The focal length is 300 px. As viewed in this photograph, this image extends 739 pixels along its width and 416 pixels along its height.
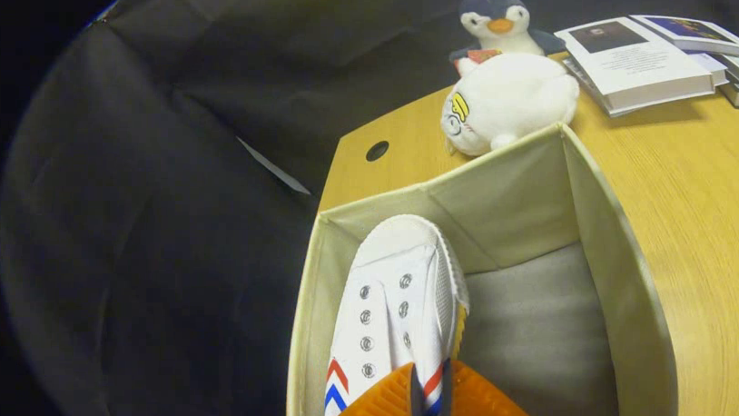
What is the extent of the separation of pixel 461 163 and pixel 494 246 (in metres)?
0.21

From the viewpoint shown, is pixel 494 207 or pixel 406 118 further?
pixel 406 118

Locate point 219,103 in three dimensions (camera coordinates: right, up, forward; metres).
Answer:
(-0.442, 0.352, 0.727)

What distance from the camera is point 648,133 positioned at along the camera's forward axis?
9.42 inches

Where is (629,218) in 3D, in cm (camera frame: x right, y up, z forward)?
(26.2, -0.1, 22.0)

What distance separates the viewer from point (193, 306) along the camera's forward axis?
23.68 inches

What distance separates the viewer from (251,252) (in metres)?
0.77

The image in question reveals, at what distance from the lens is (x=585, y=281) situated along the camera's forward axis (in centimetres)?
21.9

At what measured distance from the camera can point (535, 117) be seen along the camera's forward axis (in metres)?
0.29

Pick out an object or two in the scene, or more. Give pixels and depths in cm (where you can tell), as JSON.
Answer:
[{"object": "white plush toy", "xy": [508, 101], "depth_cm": 30.1}, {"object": "wooden table", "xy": [714, 219]}, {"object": "open storage box", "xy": [621, 310]}, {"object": "penguin toy", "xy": [498, 19]}, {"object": "white shoe", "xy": [393, 310]}]

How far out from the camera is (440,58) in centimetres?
59.0

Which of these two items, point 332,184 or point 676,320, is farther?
point 332,184

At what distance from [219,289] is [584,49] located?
0.94 meters

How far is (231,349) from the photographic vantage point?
62.3 centimetres

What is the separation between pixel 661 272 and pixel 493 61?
1.122 ft

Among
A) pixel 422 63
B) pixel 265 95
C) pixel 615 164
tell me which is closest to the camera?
pixel 615 164

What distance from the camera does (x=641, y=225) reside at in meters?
0.21

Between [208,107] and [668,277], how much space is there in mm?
1033
